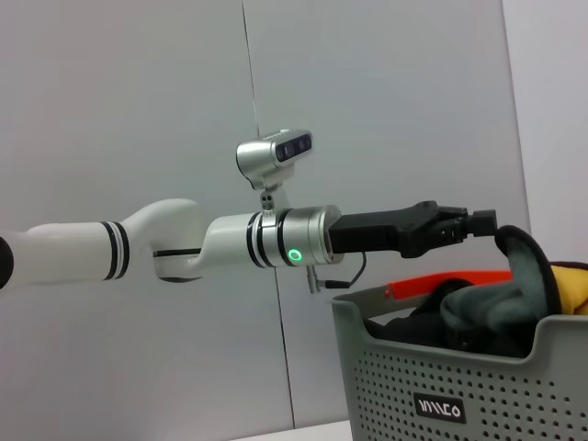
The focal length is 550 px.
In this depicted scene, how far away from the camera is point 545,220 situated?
2.879ft

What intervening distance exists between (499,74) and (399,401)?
571mm

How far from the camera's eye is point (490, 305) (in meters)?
0.515

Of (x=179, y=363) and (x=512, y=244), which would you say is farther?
(x=179, y=363)

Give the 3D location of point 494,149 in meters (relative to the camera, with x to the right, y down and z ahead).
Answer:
(0.310, -0.116, 0.891)

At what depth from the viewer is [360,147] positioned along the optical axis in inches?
32.94

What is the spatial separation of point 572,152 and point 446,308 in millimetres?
404

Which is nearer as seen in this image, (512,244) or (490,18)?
(512,244)

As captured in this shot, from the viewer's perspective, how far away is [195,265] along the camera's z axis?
22.92 inches

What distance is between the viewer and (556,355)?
42.9 centimetres

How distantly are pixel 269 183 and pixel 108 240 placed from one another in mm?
162

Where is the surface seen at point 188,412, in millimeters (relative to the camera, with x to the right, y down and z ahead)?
(-155, 265, 780)

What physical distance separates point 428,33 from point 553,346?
0.581 m

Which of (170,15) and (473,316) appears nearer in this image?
(473,316)

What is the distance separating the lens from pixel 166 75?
0.768 metres

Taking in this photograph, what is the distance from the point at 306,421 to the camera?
2.688ft

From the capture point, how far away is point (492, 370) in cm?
46.8

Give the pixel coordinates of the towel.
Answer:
(514,277)
